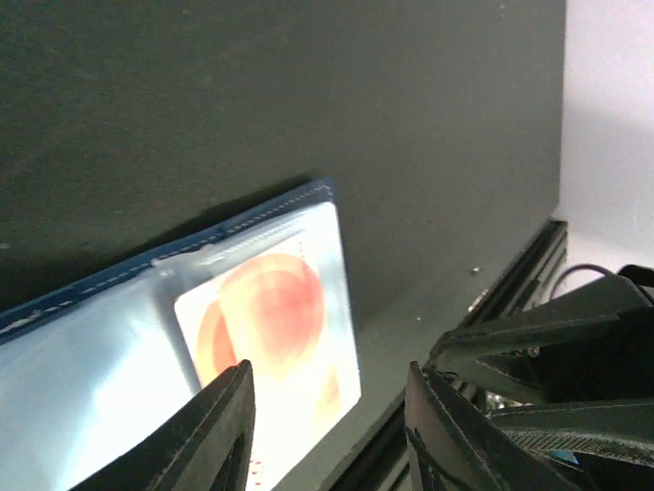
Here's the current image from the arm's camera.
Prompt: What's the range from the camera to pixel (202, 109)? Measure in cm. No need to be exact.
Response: 12 cm

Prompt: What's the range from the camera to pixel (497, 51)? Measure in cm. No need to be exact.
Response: 32 cm

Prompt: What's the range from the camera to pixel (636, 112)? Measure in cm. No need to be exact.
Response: 54 cm

